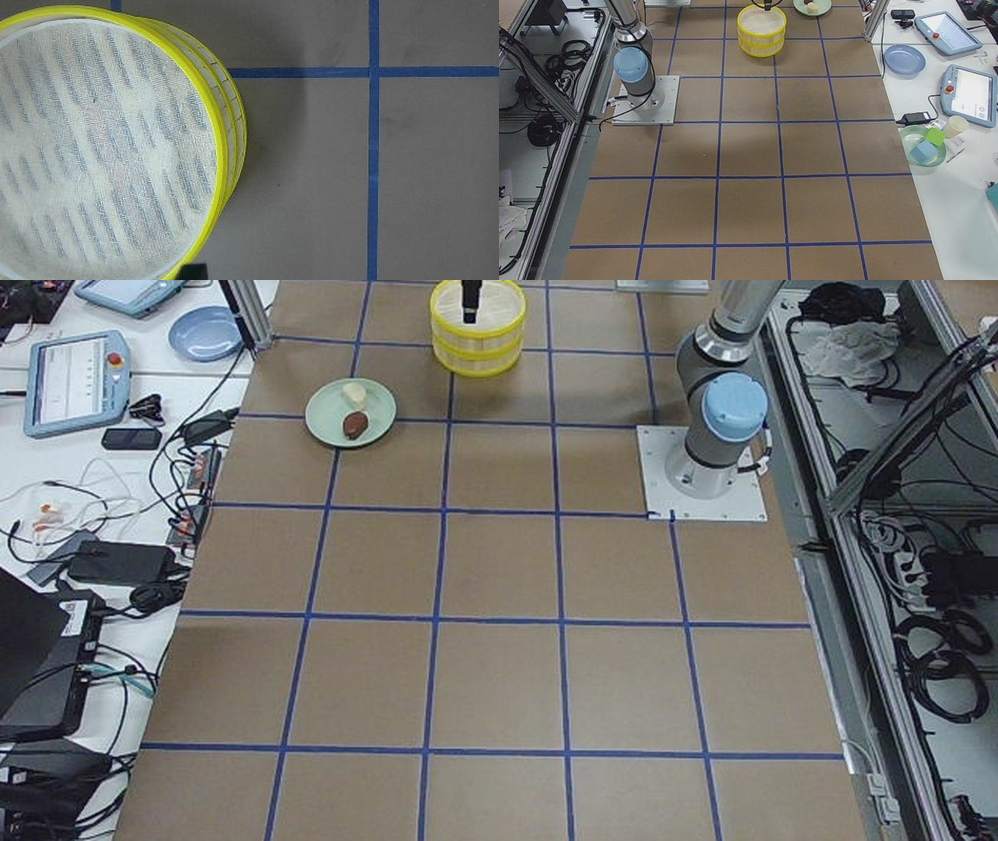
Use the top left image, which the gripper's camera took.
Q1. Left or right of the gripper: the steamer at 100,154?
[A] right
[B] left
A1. [B] left

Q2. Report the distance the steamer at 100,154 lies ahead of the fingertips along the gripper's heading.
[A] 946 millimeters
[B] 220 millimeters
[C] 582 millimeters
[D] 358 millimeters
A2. [B] 220 millimeters

